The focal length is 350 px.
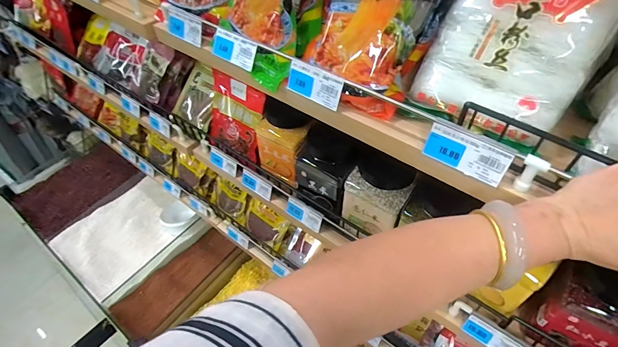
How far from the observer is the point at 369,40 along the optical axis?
390mm

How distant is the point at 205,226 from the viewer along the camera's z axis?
4.415ft

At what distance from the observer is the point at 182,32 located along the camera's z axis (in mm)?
577

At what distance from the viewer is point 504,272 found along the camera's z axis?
27.3 cm

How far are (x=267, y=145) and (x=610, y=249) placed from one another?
1.767 feet

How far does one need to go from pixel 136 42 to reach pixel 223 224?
0.587 m

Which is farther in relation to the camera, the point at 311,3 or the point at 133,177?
the point at 133,177

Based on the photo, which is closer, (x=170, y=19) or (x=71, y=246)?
(x=170, y=19)

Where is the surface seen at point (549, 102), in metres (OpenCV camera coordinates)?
(0.241, -0.071, 0.348)

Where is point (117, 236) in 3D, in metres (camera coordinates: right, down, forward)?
(-0.707, 0.231, 1.282)

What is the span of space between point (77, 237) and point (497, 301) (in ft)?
4.378

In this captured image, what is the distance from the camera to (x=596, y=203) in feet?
0.919

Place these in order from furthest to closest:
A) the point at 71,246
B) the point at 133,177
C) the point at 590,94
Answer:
the point at 133,177 → the point at 71,246 → the point at 590,94

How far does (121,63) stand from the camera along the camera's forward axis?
3.475ft

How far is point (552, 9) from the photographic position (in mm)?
329

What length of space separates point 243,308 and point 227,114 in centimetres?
59.5

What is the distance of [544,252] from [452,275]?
83mm

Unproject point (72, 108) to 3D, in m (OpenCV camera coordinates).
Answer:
(-0.974, -0.267, 1.433)

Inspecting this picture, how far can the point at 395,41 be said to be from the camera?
384 millimetres

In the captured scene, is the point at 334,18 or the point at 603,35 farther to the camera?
the point at 334,18

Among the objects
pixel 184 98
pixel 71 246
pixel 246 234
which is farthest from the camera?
pixel 71 246

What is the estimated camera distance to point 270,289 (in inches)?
9.20

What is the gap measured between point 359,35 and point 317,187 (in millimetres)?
308
